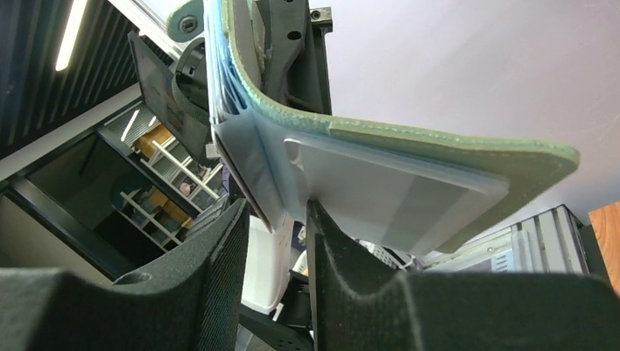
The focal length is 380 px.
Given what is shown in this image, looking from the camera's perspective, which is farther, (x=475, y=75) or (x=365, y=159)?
(x=475, y=75)

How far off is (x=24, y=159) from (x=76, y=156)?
57.2 centimetres

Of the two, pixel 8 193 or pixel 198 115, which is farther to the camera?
pixel 8 193

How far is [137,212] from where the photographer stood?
4.357 metres

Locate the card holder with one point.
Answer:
(451, 140)

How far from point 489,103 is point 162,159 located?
4.234 meters

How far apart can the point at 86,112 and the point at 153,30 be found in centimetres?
417.3

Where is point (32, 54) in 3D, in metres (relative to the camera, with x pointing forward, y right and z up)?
(2.934, -2.282, 0.994)

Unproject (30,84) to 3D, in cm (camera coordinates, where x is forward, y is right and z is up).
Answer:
(315.7, -247.0, 80.3)

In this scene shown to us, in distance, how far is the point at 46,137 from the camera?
381.8 centimetres

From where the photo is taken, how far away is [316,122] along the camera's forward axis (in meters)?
0.095

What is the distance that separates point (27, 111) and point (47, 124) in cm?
42.9

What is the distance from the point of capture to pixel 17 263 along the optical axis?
396.8cm

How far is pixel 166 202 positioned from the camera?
14.621 feet

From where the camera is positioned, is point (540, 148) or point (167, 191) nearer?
point (540, 148)

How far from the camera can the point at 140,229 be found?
431.6 cm

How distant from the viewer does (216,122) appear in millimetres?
107

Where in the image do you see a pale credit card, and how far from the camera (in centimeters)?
(398, 188), 10.9 centimeters

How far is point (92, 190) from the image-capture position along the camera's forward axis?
13.697 feet
